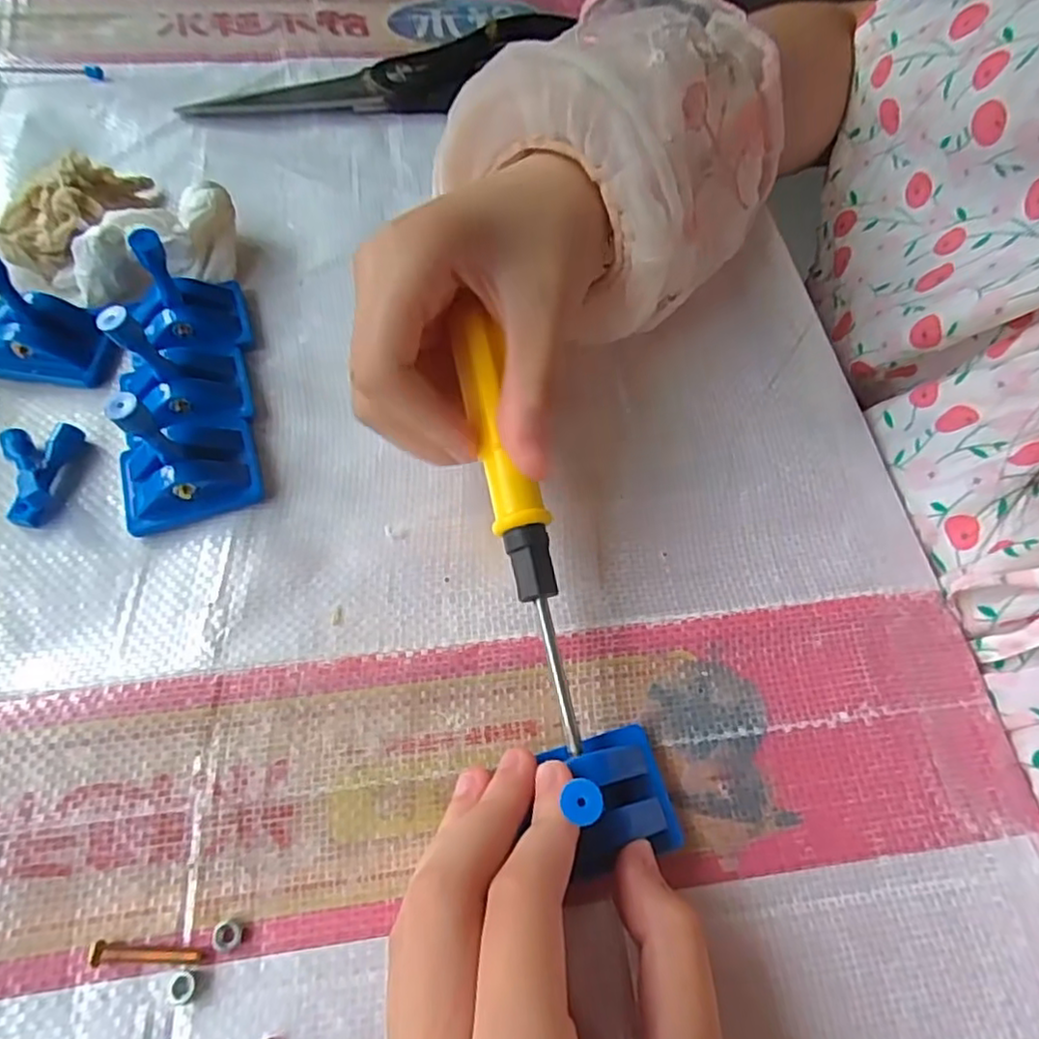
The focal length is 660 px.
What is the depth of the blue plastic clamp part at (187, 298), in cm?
24.0
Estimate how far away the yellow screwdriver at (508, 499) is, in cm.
19.7
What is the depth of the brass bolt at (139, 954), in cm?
16.6
